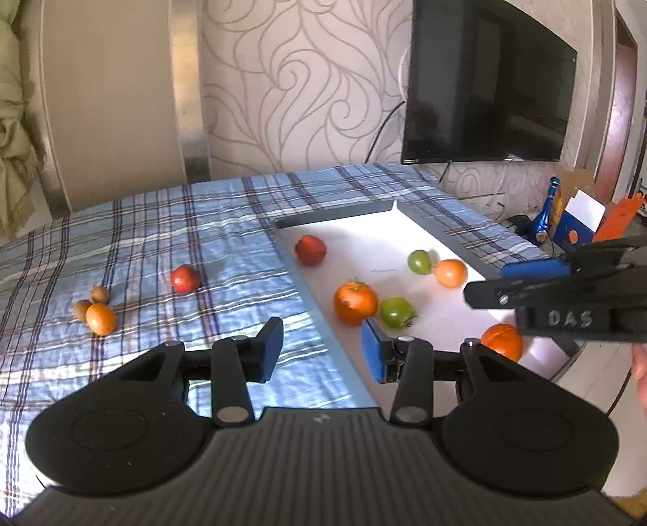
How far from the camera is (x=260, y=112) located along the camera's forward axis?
601mm

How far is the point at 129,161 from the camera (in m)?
0.495

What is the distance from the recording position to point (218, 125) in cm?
58.1

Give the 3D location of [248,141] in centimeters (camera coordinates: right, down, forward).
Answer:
(-16.5, -25.1, 62.9)

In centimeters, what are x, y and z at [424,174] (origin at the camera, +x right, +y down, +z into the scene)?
(23.3, -18.4, 65.0)

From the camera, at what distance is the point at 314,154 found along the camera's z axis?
2.314 ft

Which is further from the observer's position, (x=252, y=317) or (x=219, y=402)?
(x=252, y=317)

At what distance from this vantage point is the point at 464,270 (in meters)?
0.287

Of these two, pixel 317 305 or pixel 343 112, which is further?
pixel 343 112

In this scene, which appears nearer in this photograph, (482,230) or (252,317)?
(252,317)

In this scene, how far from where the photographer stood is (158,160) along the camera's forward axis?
520 millimetres

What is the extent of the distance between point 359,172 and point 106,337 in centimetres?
51.2

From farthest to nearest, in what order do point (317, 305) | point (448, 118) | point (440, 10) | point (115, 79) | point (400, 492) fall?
1. point (448, 118)
2. point (440, 10)
3. point (115, 79)
4. point (317, 305)
5. point (400, 492)

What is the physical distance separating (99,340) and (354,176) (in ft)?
1.633

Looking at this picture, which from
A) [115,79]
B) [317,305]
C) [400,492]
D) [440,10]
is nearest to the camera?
[400,492]

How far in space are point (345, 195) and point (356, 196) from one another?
0.019 metres

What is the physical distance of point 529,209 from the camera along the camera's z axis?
1.215 meters

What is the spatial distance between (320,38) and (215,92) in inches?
10.24

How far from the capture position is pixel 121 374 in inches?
2.52

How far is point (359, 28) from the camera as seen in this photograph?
21.95 inches

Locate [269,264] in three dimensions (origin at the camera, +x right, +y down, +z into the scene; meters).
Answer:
(-0.062, 0.012, 0.348)

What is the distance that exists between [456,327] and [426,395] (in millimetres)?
220

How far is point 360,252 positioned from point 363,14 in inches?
23.08
